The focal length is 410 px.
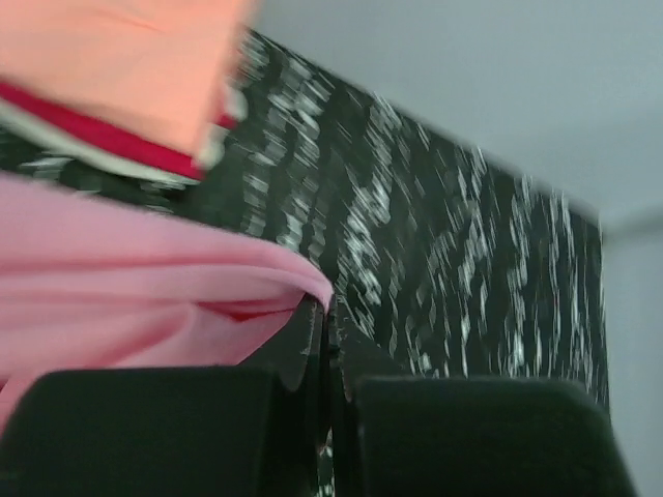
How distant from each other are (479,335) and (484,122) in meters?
0.364

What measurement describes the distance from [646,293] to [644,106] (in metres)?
0.441

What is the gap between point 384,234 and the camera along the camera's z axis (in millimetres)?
620

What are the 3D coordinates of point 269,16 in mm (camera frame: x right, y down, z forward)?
(-90, -336, 569)

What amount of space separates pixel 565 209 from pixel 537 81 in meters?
0.369

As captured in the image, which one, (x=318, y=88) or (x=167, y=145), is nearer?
(x=167, y=145)

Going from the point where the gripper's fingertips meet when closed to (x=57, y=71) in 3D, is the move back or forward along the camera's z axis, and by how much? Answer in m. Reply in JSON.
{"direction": "forward", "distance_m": 0.246}

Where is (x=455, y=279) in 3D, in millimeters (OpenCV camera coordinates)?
(201, 44, 665)

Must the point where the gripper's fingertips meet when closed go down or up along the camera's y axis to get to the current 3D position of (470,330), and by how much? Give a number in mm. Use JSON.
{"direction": "down", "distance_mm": 108}

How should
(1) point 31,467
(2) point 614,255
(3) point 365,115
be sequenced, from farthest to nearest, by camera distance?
(2) point 614,255 → (3) point 365,115 → (1) point 31,467

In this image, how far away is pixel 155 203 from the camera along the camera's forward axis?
18.78 inches

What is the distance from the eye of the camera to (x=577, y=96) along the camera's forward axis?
23.80 inches

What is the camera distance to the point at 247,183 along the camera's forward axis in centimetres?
53.7

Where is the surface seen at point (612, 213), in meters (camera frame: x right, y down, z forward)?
(0.623, -0.086, 0.890)

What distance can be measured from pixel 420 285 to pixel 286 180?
0.259 m

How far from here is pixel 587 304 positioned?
2.674 feet

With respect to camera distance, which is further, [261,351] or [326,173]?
[326,173]

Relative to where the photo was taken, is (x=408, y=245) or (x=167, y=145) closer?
(x=167, y=145)

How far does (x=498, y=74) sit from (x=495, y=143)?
170 millimetres

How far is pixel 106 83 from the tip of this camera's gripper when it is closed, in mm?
400

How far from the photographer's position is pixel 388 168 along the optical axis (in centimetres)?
65.7

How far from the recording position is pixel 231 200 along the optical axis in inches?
20.54

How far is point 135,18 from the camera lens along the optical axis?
0.437 m

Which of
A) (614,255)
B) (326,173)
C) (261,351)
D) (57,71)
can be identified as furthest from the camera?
(614,255)

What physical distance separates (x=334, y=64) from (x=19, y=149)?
0.438m

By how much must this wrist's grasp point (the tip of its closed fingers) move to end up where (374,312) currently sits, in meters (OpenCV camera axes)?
(0.061, 0.066, 0.427)

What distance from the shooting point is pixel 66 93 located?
15.63 inches
